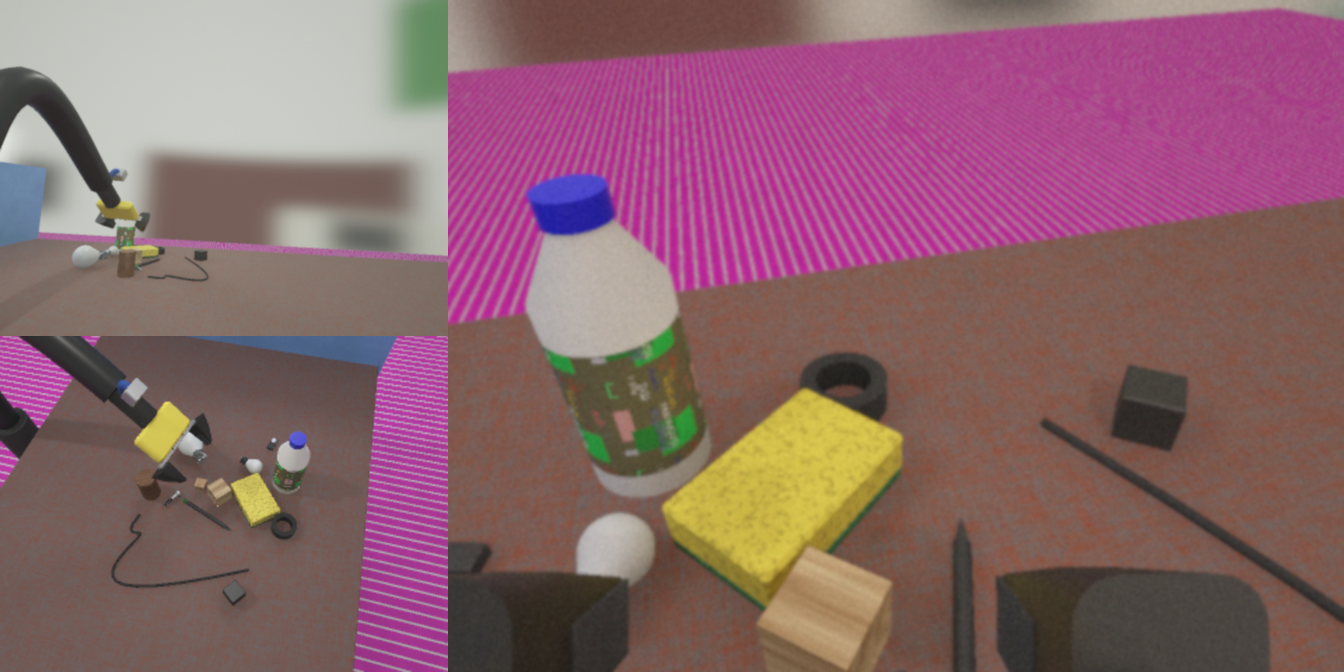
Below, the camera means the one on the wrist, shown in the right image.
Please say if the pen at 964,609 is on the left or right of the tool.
right
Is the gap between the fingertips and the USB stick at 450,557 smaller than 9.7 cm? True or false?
false
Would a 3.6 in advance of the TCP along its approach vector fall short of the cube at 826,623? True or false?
false
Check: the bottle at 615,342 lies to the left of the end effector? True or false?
true
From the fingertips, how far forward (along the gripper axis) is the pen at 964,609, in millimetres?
102
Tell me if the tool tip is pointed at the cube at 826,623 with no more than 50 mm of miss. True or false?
true
